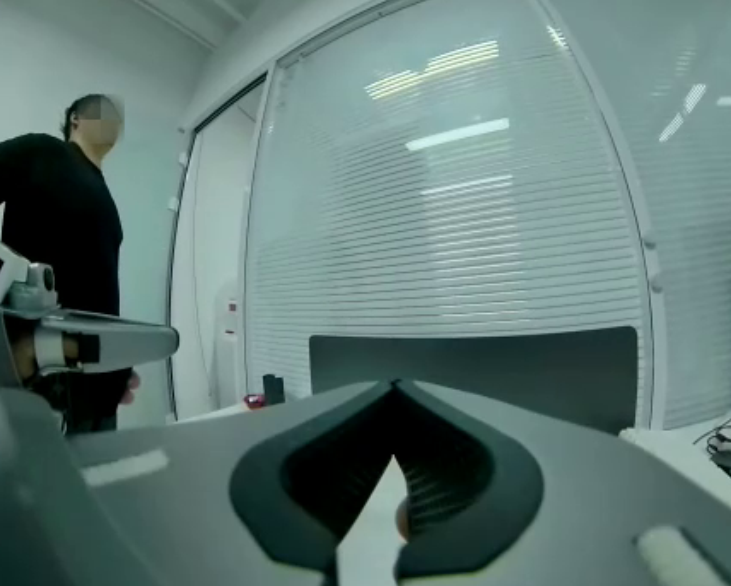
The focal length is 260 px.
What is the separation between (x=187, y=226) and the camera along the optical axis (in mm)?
1885

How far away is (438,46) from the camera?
0.59 m

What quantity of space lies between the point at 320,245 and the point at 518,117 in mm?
667

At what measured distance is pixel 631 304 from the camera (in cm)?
36.7

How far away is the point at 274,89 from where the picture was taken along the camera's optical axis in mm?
1027

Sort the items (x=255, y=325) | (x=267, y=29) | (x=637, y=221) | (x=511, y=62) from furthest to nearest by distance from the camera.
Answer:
(x=267, y=29), (x=255, y=325), (x=511, y=62), (x=637, y=221)

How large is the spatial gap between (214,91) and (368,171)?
5.284 ft

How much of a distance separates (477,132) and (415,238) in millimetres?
323

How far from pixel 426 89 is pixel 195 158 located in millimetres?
2006

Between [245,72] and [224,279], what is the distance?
163.9cm

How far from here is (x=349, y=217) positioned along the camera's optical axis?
2.414 ft

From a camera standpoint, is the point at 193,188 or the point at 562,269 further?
the point at 193,188

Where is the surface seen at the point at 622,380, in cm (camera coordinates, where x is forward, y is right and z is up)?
(35.2, 48.1, -19.0)

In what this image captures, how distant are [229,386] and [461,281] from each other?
2.12m

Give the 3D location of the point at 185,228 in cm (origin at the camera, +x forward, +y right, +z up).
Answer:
(187.7, -148.6, 48.1)

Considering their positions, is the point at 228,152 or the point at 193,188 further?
the point at 228,152

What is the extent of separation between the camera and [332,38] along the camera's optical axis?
2.832 ft

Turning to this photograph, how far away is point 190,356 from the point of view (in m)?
1.94

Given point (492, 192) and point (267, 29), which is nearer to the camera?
point (492, 192)

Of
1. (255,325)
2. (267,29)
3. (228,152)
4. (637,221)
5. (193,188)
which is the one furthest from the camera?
(228,152)

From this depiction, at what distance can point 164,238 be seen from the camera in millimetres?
1566

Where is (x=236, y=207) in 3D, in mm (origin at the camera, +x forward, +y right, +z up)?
(2218, -1215, 758)

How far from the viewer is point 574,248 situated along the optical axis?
429mm
